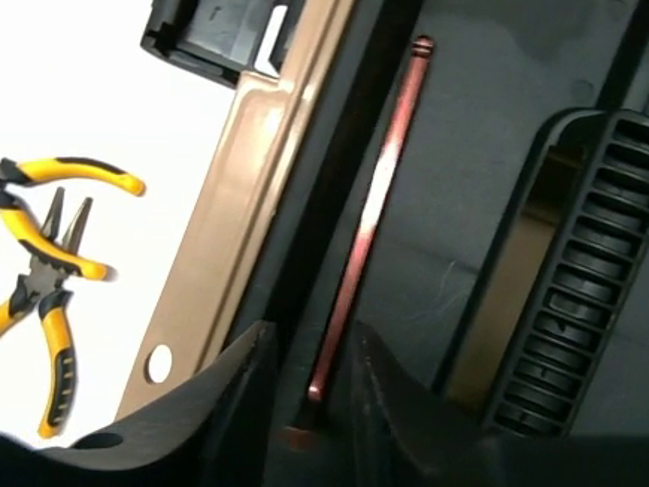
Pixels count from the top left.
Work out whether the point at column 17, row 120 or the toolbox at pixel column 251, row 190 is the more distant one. point at column 17, row 120
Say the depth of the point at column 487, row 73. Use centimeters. 23.0
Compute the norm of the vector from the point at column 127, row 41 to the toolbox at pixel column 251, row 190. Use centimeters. 24.3
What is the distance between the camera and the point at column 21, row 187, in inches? 15.4
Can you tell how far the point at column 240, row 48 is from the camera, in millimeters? 236
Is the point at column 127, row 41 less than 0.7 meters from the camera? Yes
